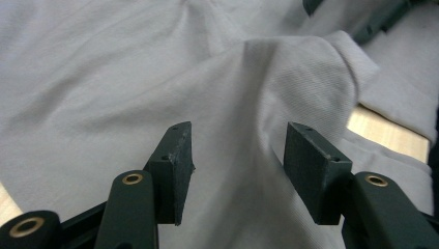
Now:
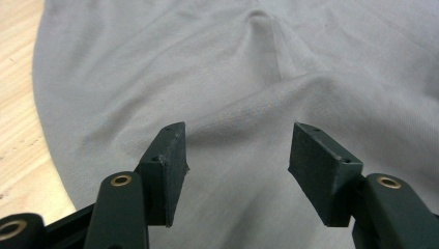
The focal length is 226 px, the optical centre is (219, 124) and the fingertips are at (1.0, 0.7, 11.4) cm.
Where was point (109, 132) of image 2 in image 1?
[40, 112]
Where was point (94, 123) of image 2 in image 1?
[21, 104]
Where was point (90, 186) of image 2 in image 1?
[17, 165]
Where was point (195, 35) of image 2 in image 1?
[130, 17]
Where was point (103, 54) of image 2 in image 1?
[33, 37]
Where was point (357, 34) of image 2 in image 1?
[288, 15]
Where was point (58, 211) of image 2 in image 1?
out of view
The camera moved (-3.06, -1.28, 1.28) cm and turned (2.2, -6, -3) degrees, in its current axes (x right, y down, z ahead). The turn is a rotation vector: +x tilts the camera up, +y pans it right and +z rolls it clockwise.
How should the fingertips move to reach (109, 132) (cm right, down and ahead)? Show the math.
Match in image 1: (40, 112)
Lens distortion: small
Corrected for the turn = (40, 112) rotated by (-2.2, 6, 3) degrees = (77, 113)
Disparity in x = 77 - 109 = -32 px
Pixels from centre = 77 - 219 = -142 px
Depth = (focal length * move right - pixels from centre * move ahead) / disparity = (226 * (-3.06) - (-142) * 1.28) / (-32) = (-691.56 - (-181.76)) / (-32) = -509.8 / (-32) = 15.9 cm
Right of the camera = (x - centre x) * depth / focal length = (109 - 219) * 15.9 / 226 = -7.7 cm
Down from the camera = (y - centre y) * depth / focal length = (132 - 124) * 15.9 / 226 = 0.6 cm
From the fingertips = (right, down, depth) - fingertips = (-7.7, 0.6, 15.9) - (1.0, 0.7, 11.4) = (-8.7, -0.1, 4.5) cm
Is that point where the fingertips would close? no
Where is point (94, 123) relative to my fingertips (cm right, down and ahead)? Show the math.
Match in image 1: (21, 104)
Lens distortion: small
Corrected for the turn = (21, 104) rotated by (-2.2, 6, 3) degrees = (61, 105)
Disparity in x = 61 - 94 = -33 px
Pixels from centre = 61 - 219 = -158 px
Depth = (focal length * move right - pixels from centre * move ahead) / disparity = (226 * (-3.06) - (-158) * 1.28) / (-33) = (-691.56 - (-202.24)) / (-33) = -489.32 / (-33) = 14.8 cm
Right of the camera = (x - centre x) * depth / focal length = (94 - 219) * 14.8 / 226 = -8.2 cm
Down from the camera = (y - centre y) * depth / focal length = (123 - 124) * 14.8 / 226 = -0.1 cm
From the fingertips = (right, down, depth) - fingertips = (-8.2, -0.1, 14.8) - (1.0, 0.7, 11.4) = (-9.2, -0.8, 3.4) cm
Is that point where the fingertips would close? no
